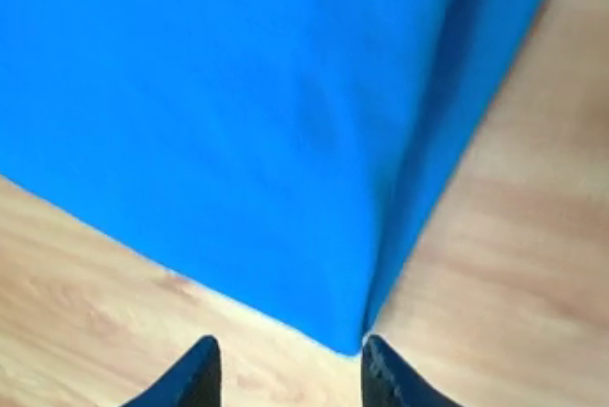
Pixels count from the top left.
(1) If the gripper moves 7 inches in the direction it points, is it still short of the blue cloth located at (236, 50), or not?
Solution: No.
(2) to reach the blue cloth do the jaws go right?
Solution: No.
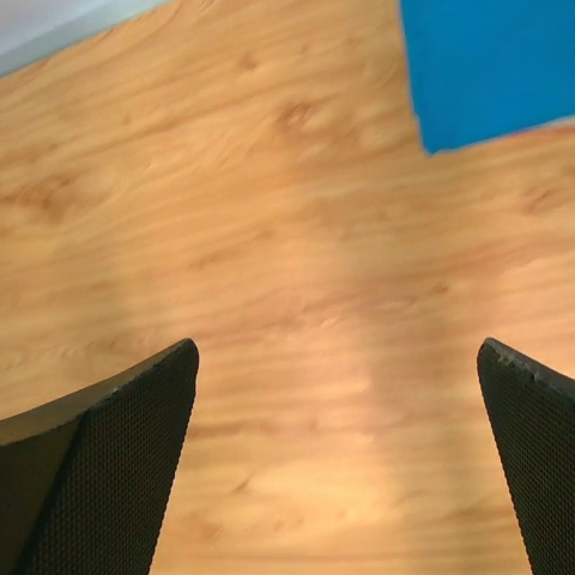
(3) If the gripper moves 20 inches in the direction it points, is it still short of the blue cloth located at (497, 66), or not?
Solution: No.
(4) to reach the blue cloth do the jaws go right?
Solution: Yes.
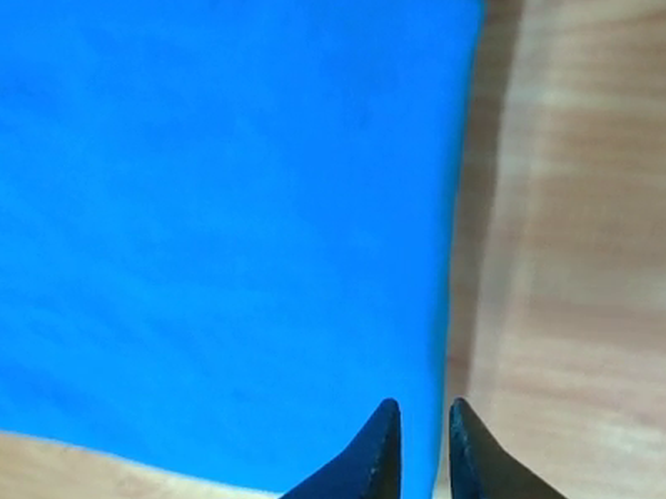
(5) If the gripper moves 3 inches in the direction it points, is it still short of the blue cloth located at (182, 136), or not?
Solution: No.
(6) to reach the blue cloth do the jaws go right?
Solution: No.
